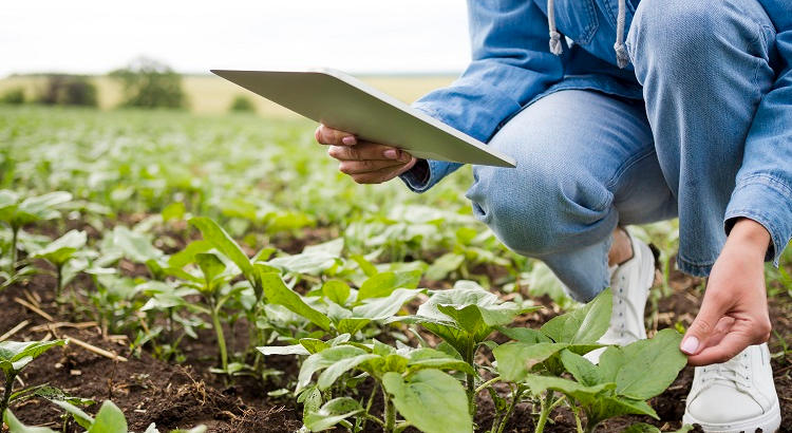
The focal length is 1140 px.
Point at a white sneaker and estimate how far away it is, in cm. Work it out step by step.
Position in the image: (628, 299)
Edge pixels: (596, 362), (645, 244)
Size in pixels = √((645 − 596)² + (362 − 244)²) = 128 px
Physical size ≈ 14.0 cm
Depth = focal length × physical size / size in pixels = 1140 × 14.0 / 128 = 124.7 cm
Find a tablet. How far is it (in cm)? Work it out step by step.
Position in the image: (365, 113)
Edge pixels: (211, 71), (513, 166)
Size in pixels = √((513 − 211)² + (166 − 71)²) = 317 px
Physical size ≈ 26.1 cm
Depth = focal length × physical size / size in pixels = 1140 × 26.1 / 317 = 93.9 cm
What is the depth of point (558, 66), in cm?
124.0
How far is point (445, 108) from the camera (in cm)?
114.4
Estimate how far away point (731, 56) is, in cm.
99.3
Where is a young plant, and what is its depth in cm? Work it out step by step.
Position in the image: (466, 322)
Edge pixels: (446, 290), (474, 412)
Size in pixels = √((474 − 446)² + (412 − 290)²) = 125 px
Physical size ≈ 10.1 cm
Depth = focal length × physical size / size in pixels = 1140 × 10.1 / 125 = 92.1 cm
